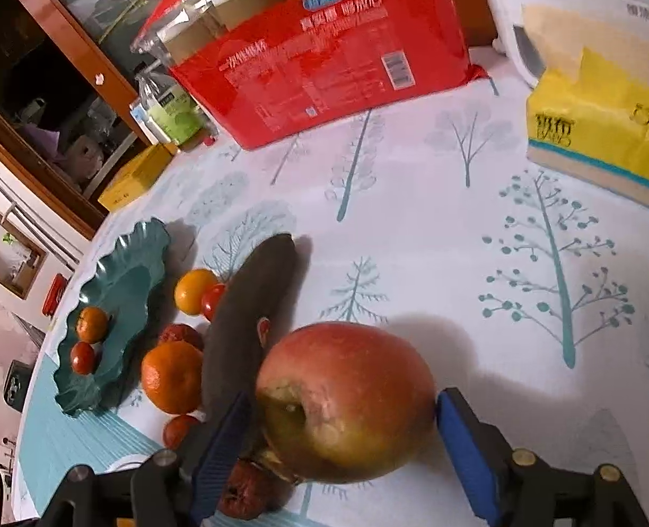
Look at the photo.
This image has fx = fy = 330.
Point (190, 349) sits 7.1 in from the camera.
In the depth comparison of point (179, 488) and point (206, 279), the closer one is point (179, 488).
Seen from the camera, point (455, 194) lies at a depth of 7.7 in.
The z-distance from the camera to point (595, 279) is 4.8 in.
Point (129, 441) is at a depth of 7.9 in.
The actual distance between point (455, 194) and point (190, 349) is close to 7.6 in.
Looking through the camera, point (378, 190) is about 9.1 in away.
